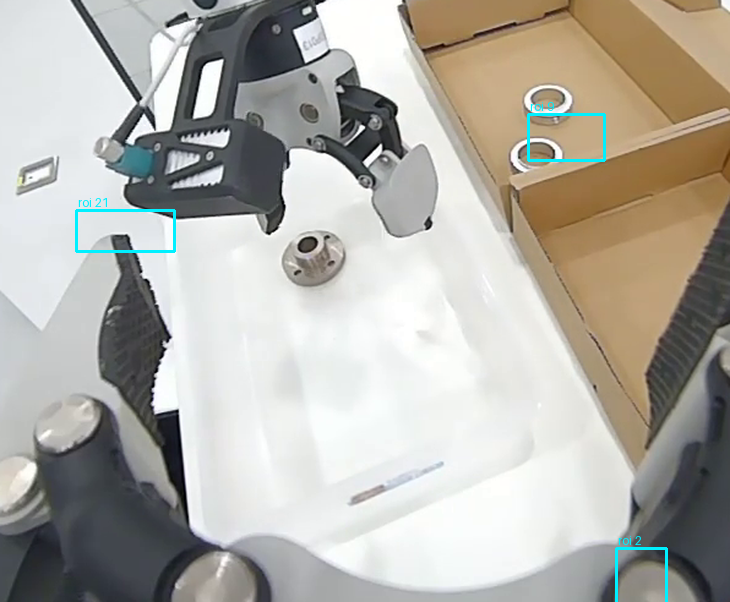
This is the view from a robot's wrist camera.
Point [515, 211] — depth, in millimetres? about 462 mm
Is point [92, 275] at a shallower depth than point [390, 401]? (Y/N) Y
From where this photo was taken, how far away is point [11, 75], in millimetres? about 2126 mm
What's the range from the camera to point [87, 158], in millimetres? about 1765 mm
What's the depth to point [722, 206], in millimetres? about 473 mm
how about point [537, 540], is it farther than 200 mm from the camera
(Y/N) Y
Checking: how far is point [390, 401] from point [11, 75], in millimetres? about 2270 mm
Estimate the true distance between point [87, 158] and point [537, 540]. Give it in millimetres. about 1746 mm
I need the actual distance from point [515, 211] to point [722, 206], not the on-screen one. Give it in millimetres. about 193 mm
